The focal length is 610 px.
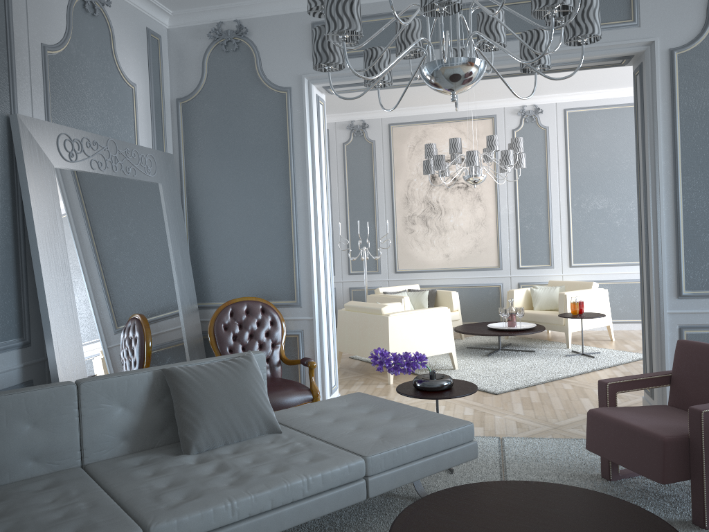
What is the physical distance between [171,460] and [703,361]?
90.3 inches

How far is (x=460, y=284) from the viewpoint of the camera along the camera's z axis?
7.44 meters

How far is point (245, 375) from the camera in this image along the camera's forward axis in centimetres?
256

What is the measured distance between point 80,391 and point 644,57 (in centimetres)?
344

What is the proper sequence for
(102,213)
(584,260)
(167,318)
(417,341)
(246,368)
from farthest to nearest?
(584,260), (417,341), (167,318), (102,213), (246,368)

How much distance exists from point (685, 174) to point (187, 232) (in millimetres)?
3138

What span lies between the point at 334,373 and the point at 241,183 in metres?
1.44

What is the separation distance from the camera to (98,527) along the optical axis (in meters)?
1.75

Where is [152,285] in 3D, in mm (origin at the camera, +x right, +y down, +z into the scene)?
(-1194, 180, 3632)

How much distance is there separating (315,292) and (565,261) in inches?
163

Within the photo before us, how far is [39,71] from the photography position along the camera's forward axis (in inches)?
117

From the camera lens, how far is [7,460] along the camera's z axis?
84.2 inches

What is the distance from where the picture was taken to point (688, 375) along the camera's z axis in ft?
9.16

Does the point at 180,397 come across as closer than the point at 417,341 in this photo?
Yes

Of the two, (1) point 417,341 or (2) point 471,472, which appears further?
(1) point 417,341

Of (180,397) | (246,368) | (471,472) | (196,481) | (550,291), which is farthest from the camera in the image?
(550,291)

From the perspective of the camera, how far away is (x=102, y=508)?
6.19ft

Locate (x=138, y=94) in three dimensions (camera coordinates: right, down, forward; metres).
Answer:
(-1.34, -1.00, 3.81)

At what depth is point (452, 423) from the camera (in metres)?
2.59

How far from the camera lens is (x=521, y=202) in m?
7.25

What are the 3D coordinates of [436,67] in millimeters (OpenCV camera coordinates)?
(275, -629, 2058)

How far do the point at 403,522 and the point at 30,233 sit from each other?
201 centimetres

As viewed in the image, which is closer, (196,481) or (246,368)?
(196,481)
